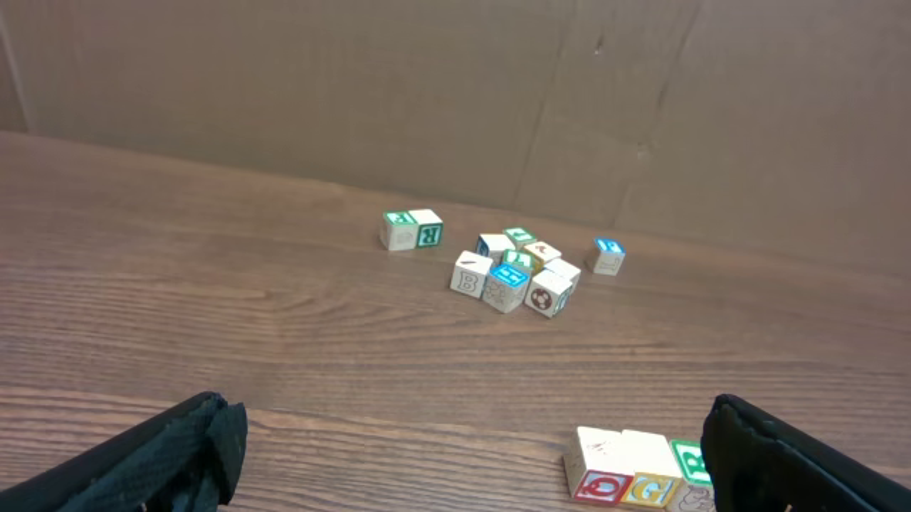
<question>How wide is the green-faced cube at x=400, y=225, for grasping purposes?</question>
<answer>I'd say 3.8 centimetres.</answer>
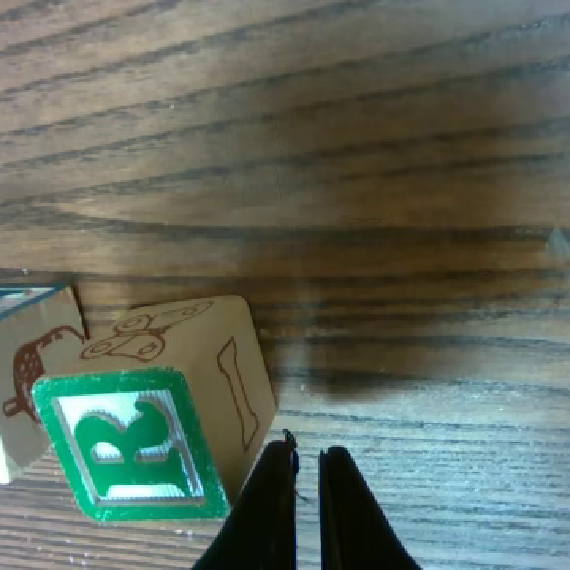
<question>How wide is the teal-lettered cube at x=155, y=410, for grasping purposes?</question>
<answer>I'd say 4.0 centimetres.</answer>
